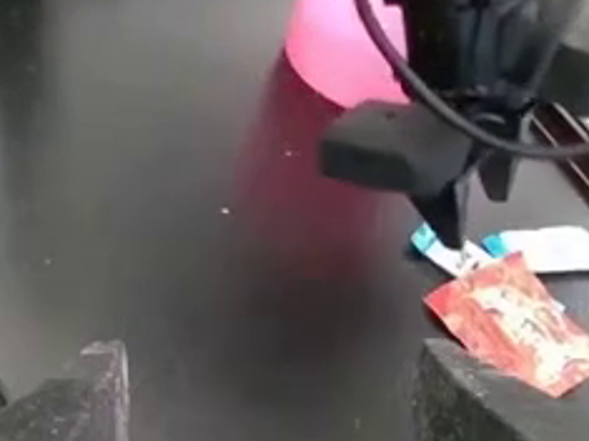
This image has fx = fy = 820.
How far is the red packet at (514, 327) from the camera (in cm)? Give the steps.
Real size ≈ 8.3 cm
Edge pixels: (468, 274), (568, 389)
Apparent size = √((568 − 468)² + (389 − 274)²) = 152 px
Depth = focal length × real size ÷ apparent size = 820 × 8.3 ÷ 152 = 44.8 cm
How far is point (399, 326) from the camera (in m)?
0.450
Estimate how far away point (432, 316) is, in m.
0.462
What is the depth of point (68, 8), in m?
0.564
